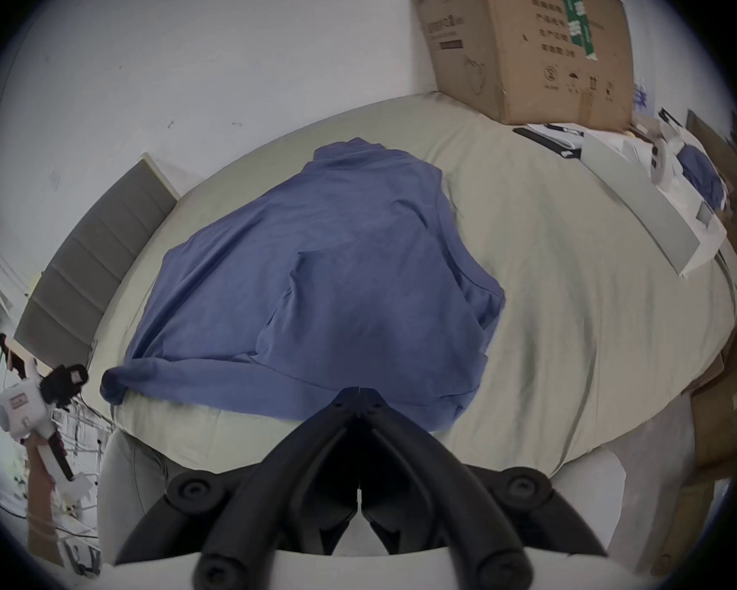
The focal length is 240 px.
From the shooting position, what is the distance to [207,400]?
0.680ft

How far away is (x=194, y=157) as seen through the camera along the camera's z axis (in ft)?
2.941

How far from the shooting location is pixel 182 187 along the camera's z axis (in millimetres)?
1011

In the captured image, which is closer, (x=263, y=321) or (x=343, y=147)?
(x=263, y=321)

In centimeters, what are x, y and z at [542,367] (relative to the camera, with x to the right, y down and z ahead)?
(13.9, 5.8, 15.3)

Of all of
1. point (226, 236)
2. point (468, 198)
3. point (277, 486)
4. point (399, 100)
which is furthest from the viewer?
point (399, 100)

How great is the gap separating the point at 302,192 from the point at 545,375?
0.445 meters

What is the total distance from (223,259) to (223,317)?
0.149 m

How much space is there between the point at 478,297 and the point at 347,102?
3.468ft

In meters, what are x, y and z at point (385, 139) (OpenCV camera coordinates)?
(0.043, -0.356, 0.472)

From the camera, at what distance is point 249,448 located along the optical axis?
175mm

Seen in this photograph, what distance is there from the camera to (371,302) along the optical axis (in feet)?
0.741

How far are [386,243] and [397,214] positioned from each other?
2.11 inches

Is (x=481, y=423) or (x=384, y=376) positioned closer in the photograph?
(x=481, y=423)

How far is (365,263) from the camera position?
0.256 m

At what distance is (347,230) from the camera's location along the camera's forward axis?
30.1cm

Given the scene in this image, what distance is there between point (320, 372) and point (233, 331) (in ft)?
0.433

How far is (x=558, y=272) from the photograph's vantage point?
190 millimetres

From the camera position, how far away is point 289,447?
0.062m

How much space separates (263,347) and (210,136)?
4.063 feet

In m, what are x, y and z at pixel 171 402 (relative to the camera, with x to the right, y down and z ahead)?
(-0.257, 0.143, 0.220)

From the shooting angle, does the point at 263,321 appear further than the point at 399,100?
No

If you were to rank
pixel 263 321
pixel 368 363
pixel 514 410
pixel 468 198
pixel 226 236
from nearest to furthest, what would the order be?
pixel 514 410
pixel 368 363
pixel 263 321
pixel 468 198
pixel 226 236
